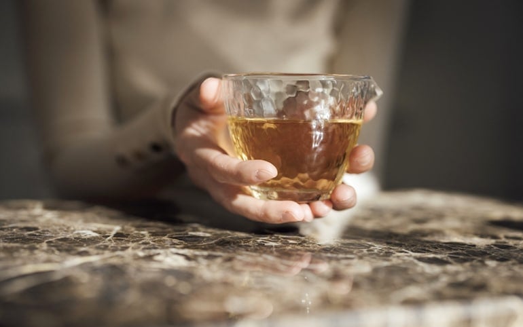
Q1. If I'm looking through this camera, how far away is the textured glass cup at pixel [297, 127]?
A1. Approximately 45.4cm.

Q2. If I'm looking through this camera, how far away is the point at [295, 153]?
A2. Approximately 45.8cm.

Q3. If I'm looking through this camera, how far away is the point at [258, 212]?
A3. Approximately 46.0cm.

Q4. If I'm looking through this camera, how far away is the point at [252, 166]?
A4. Approximately 44.1cm.

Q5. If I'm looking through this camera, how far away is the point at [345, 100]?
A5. Approximately 46.5cm.

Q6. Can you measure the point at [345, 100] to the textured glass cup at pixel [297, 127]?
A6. 3.6cm or so.

